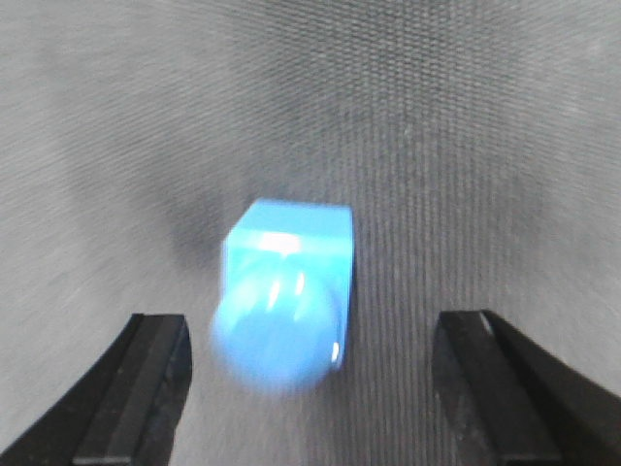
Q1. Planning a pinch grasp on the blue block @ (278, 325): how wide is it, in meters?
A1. 0.031 m.

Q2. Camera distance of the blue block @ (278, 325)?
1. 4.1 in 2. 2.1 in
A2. 1

